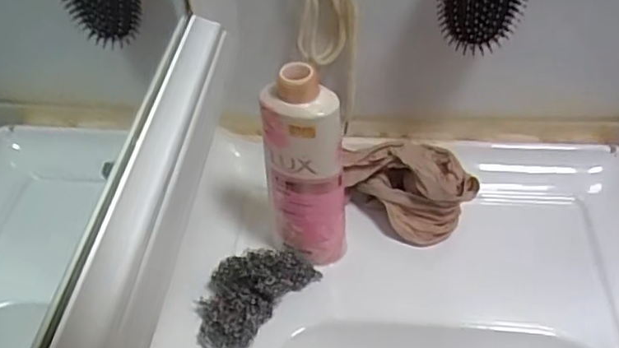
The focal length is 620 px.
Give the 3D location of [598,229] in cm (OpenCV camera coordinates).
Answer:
(28.6, 5.5, 61.3)

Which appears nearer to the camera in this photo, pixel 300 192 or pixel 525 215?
pixel 300 192

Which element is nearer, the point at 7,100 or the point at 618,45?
the point at 618,45

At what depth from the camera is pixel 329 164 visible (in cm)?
49.0

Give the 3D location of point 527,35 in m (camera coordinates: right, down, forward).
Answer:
(0.185, -0.117, 0.521)

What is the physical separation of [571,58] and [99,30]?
0.42 metres

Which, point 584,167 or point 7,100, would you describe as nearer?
point 584,167

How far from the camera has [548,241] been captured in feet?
2.04

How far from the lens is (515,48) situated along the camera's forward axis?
53.1cm

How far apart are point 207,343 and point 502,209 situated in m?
0.31

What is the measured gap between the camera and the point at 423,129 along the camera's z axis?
644mm

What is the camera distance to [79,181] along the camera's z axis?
0.64 m

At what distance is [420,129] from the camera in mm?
645

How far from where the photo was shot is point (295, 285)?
54.2cm

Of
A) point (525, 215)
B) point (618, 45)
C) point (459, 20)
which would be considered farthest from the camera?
point (525, 215)

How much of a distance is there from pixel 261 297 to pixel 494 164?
0.27m

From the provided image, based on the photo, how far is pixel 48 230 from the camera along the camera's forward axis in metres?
0.61

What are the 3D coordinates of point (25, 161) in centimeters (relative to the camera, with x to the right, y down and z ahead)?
(-29.6, -1.3, 63.9)

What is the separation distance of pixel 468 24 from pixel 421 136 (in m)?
0.17

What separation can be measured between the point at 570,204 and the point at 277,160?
0.31m

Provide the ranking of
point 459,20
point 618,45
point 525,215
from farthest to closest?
point 525,215 → point 618,45 → point 459,20

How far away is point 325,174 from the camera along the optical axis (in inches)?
19.53

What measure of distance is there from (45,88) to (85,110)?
46 millimetres
